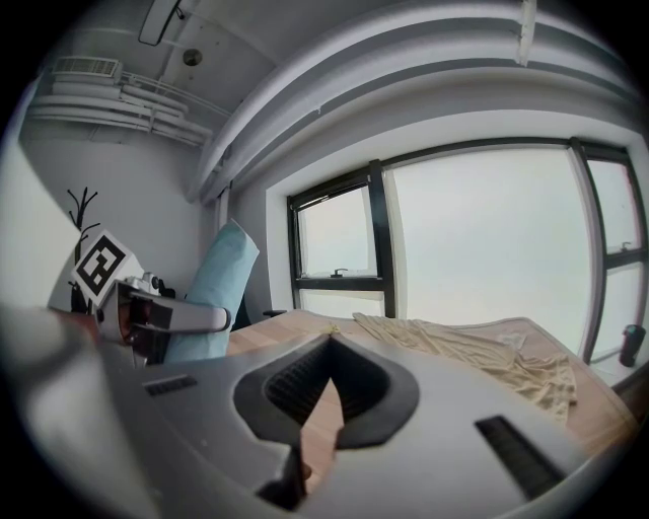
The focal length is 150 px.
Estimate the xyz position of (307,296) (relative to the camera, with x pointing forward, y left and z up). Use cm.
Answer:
(147.0, 19.4, -39.0)

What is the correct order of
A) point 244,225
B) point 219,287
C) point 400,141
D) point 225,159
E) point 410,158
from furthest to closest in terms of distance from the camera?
point 244,225 → point 225,159 → point 410,158 → point 400,141 → point 219,287

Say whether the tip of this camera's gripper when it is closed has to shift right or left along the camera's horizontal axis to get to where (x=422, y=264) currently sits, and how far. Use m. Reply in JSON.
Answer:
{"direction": "right", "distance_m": 0.641}

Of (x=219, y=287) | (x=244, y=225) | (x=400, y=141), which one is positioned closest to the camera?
(x=219, y=287)

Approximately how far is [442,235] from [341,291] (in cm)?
86.2

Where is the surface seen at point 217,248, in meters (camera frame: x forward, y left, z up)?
(0.170, 0.140, 0.010)

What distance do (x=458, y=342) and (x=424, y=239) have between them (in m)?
0.690

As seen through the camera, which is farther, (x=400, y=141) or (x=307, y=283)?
(x=307, y=283)

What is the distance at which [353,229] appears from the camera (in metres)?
1.222

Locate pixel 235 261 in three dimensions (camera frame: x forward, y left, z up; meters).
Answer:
(0.171, 0.112, -0.005)

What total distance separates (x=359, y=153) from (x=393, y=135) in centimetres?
26.2

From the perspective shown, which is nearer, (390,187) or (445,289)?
(445,289)

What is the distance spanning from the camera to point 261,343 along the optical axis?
599mm

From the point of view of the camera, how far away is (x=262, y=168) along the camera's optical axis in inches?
52.29

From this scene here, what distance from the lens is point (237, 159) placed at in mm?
1063

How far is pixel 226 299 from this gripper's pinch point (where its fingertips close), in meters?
0.111

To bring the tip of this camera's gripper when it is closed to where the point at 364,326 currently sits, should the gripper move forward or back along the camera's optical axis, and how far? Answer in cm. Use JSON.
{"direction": "forward", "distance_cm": 58.4}

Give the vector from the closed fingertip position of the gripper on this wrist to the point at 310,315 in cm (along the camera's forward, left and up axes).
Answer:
(83.8, 10.0, -32.6)

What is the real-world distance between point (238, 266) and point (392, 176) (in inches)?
47.49

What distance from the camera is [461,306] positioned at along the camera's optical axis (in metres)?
0.774

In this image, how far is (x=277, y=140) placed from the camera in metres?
1.039

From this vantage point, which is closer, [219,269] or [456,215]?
[219,269]

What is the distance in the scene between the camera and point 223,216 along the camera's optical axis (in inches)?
60.33

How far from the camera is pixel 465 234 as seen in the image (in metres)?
0.766

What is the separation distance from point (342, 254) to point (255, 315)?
3.510 ft

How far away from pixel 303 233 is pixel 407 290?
3.486 feet

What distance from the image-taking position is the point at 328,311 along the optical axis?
1345 mm
